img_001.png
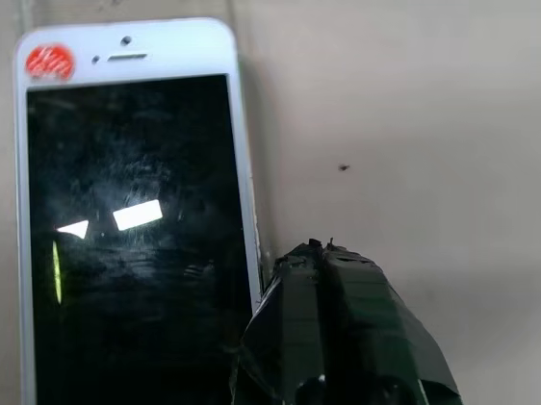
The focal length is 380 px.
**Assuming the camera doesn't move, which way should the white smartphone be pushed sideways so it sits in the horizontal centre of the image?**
right

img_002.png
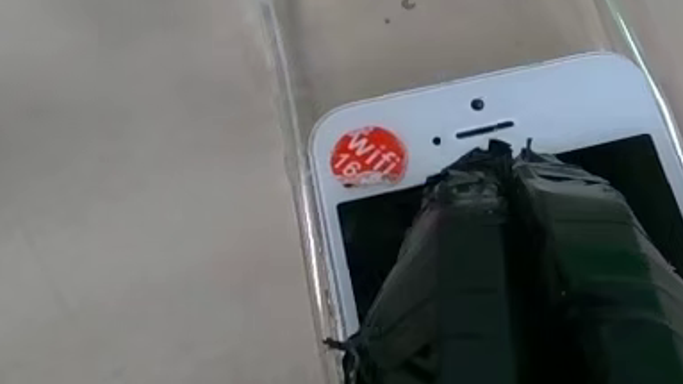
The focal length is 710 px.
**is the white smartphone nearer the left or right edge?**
right

